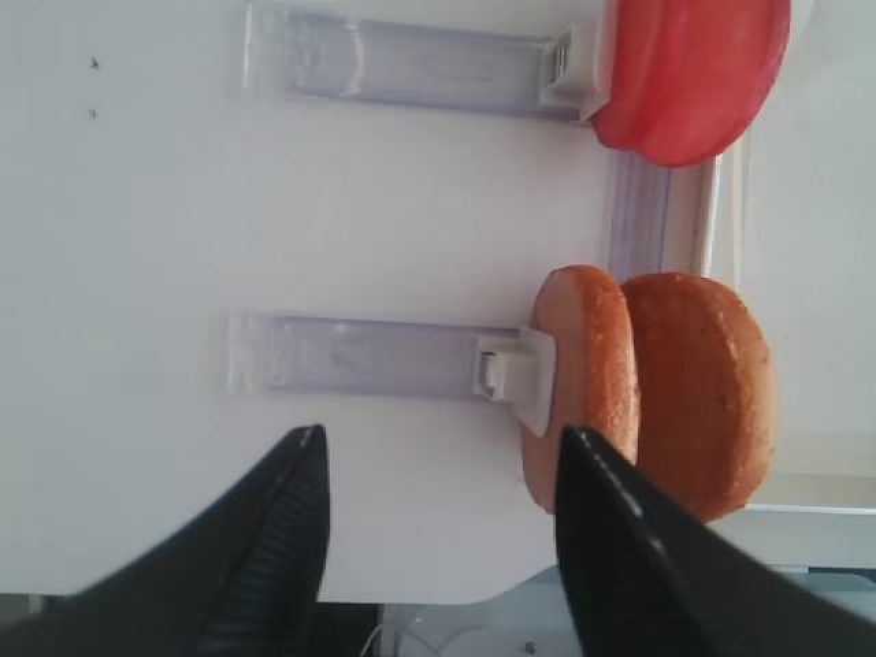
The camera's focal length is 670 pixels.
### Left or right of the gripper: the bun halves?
right

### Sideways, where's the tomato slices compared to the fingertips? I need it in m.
right by 0.088 m

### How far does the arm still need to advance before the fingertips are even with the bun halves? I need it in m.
0.108 m

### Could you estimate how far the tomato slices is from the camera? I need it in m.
0.234 m

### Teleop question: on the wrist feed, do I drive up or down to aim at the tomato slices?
up

